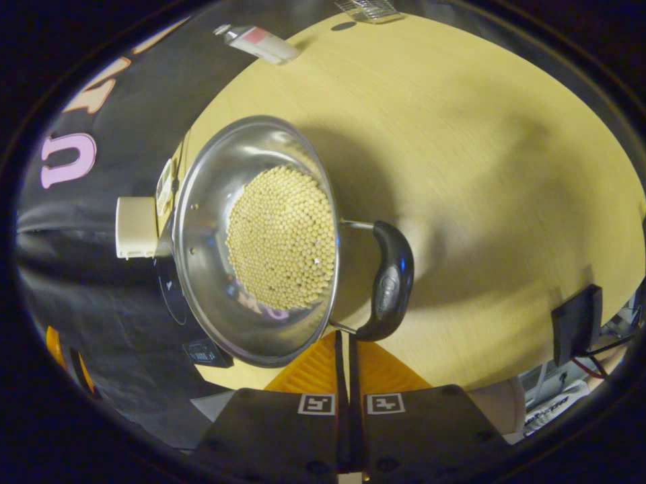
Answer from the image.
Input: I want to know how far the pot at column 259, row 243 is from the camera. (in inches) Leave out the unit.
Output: 10.2
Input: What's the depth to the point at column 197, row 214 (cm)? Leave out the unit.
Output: 26.5
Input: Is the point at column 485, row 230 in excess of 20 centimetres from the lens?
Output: no
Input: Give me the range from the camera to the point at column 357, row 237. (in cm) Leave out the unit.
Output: 20.1
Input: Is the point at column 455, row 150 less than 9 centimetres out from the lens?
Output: no
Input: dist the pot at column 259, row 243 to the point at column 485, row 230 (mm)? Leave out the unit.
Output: 241
